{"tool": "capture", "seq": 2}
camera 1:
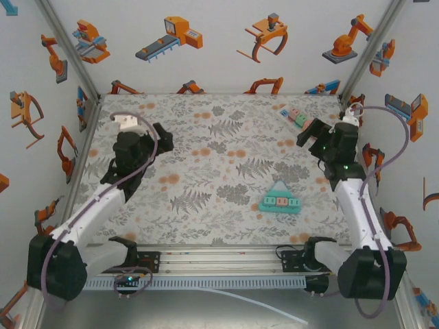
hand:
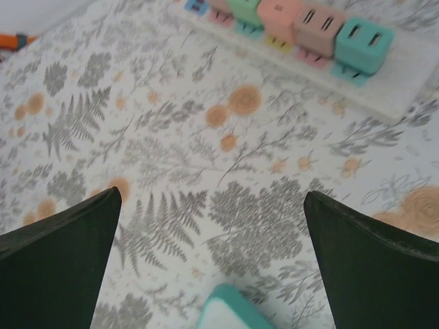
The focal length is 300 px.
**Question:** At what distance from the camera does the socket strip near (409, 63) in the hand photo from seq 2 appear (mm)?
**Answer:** Estimated at 274 mm.

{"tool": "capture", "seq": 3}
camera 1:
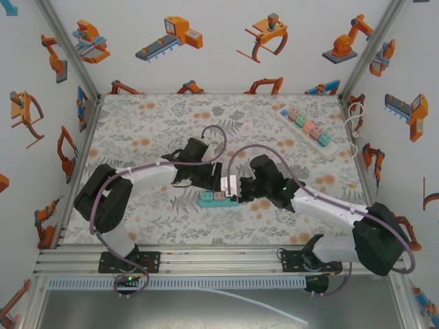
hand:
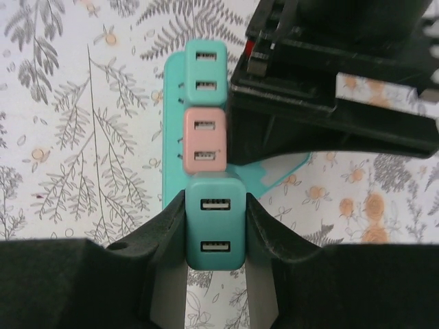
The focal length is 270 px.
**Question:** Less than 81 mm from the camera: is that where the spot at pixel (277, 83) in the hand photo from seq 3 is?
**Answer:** no

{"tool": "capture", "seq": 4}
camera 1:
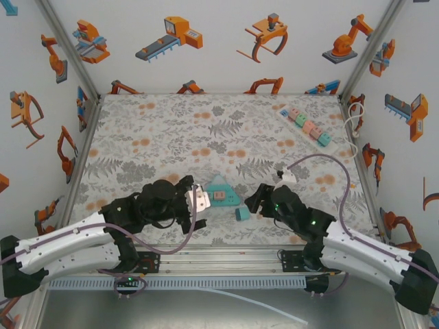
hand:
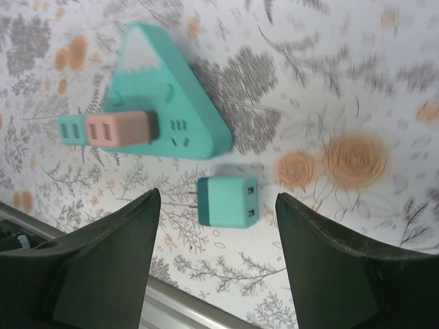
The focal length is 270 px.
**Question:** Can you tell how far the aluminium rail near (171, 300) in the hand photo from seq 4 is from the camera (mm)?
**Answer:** 281 mm, roughly.

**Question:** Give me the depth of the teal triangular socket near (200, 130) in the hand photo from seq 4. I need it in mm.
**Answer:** About 214 mm from the camera.

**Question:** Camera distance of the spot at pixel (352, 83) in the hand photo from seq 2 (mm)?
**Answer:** The spot at pixel (352, 83) in the hand photo from seq 2 sits about 289 mm away.

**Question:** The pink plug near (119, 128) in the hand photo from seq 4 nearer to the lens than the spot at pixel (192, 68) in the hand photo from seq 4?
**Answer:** yes

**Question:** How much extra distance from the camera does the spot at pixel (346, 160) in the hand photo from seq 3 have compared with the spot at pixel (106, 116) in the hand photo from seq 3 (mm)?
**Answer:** Looks like 76 mm.

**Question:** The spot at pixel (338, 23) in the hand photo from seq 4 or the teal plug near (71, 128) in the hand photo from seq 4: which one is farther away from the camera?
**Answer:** the teal plug near (71, 128) in the hand photo from seq 4

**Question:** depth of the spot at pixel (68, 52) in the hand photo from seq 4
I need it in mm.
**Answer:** 375 mm from the camera.

